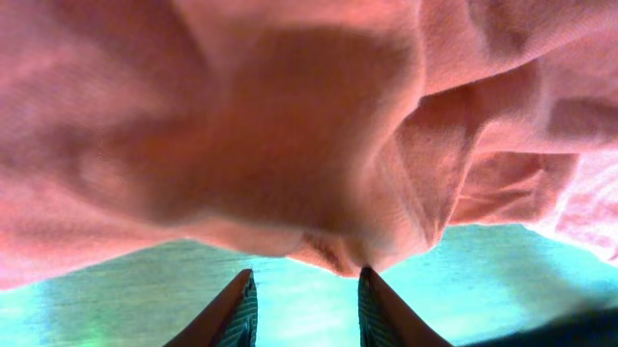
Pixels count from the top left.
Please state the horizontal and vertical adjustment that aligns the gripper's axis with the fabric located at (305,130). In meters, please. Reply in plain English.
Needs 0.000 m to the left and 0.045 m up to point at the fabric located at (305,130).
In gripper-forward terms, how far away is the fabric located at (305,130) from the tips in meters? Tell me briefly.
0.013 m.
